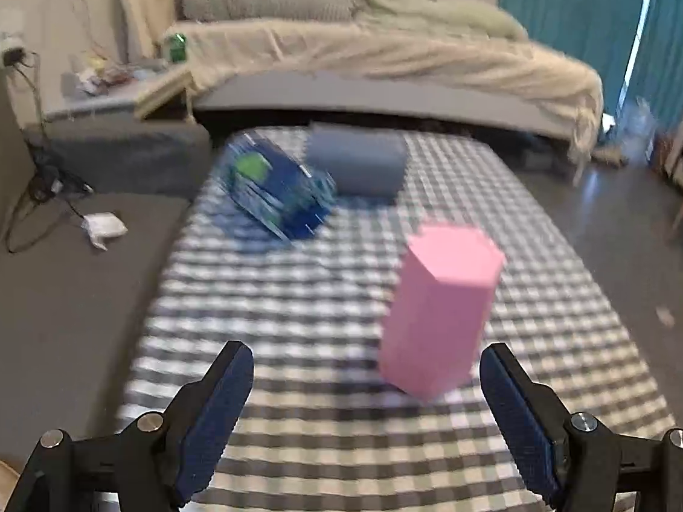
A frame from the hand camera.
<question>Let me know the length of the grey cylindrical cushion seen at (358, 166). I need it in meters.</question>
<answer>0.100 metres.</answer>
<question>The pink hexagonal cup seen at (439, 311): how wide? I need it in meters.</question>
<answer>0.052 metres.</answer>
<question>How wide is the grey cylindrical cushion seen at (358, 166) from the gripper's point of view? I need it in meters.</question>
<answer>0.071 metres.</answer>
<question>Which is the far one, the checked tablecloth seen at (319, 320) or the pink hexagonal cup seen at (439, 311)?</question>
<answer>The checked tablecloth.</answer>
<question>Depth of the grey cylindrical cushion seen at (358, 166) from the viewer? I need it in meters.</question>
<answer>0.363 metres.</answer>
